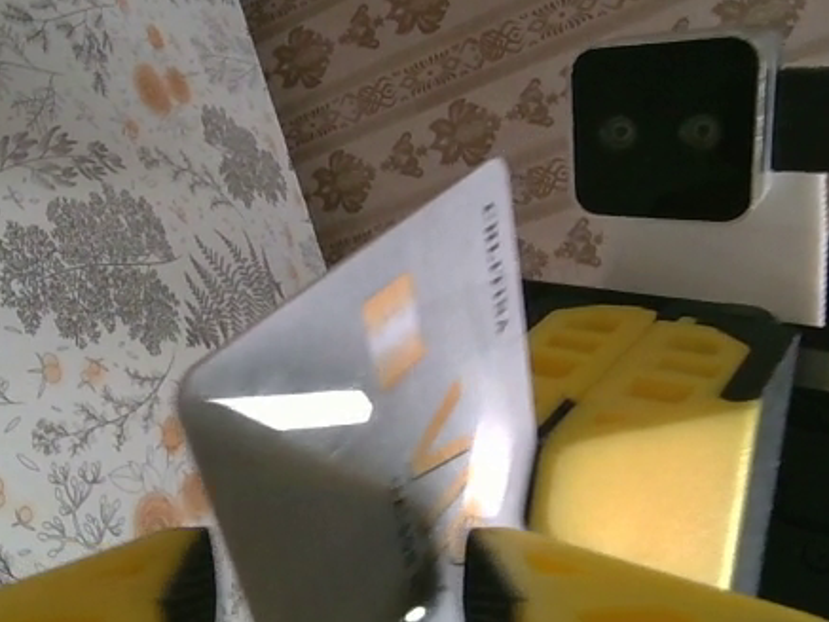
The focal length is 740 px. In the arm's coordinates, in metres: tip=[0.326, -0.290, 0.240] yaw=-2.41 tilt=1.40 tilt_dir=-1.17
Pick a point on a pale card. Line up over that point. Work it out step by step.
Pale card: pixel (380, 461)
Spot straight below the gripper: (343, 559)
Offset right in the image ≈ -0.009 m (measured parallel to the ground, though from here the point appears right of the landing spot)
Offset up in the image ≈ 0.007 m
Image right, in the arm's axes = (cos(yaw), sin(yaw)) = (cos(-2.41), sin(-2.41)) = (-0.744, -0.668)
Image up, in the arm's axes = (-sin(yaw), cos(yaw)) = (0.668, -0.744)
Move = offset right * image right + offset up * image up = -0.009 * (-0.744, -0.668) + 0.007 * (0.668, -0.744) = (0.011, 0.001) m
New position = tip + move = (0.326, -0.290) + (0.011, 0.001) = (0.337, -0.289) m
Distance to move = sqrt(0.011^2 + 0.001^2) = 0.011 m
Already lined up (within 0.02 m)? 0.011 < 0.02, so yes
